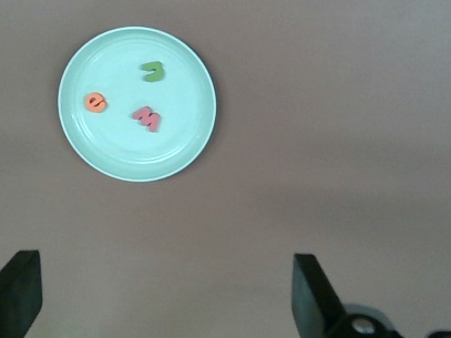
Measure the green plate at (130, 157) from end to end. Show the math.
Real size ≈ 20.0 cm
Opposite edges: (58, 104), (216, 104)
Apparent size = 216 - 58 = 158 px
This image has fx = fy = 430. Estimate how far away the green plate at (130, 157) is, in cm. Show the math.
Distance = focal length × real size / apparent size = 430 × 20.0 / 158 = 54.4 cm
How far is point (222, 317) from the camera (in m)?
0.63
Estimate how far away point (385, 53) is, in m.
0.54
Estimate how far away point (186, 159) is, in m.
0.56
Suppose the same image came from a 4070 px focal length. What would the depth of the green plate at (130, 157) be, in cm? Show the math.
Distance = focal length × real size / apparent size = 4070 × 20.0 / 158 = 515.2 cm
